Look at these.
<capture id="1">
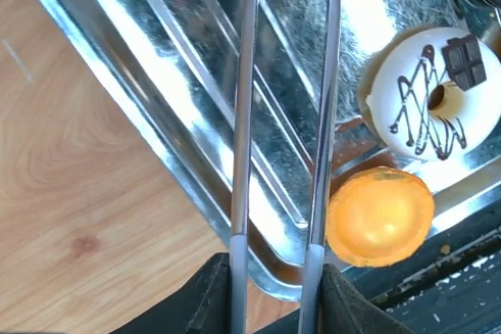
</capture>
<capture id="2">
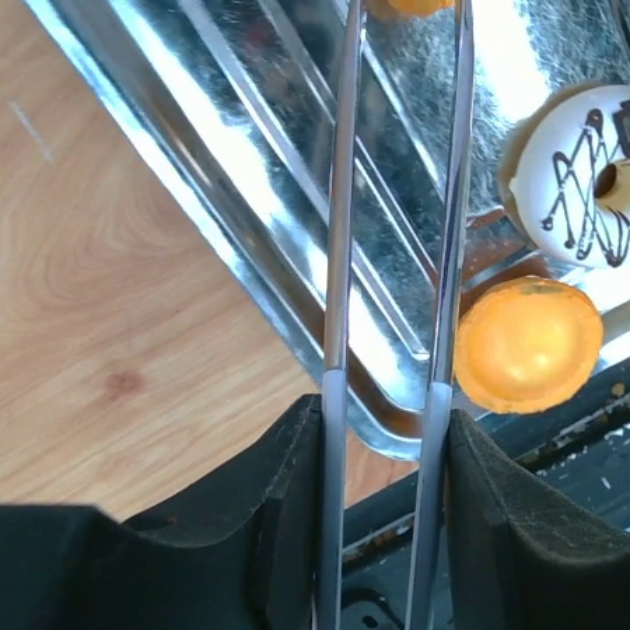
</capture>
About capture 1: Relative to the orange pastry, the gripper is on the left.
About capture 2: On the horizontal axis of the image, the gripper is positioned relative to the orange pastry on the left.
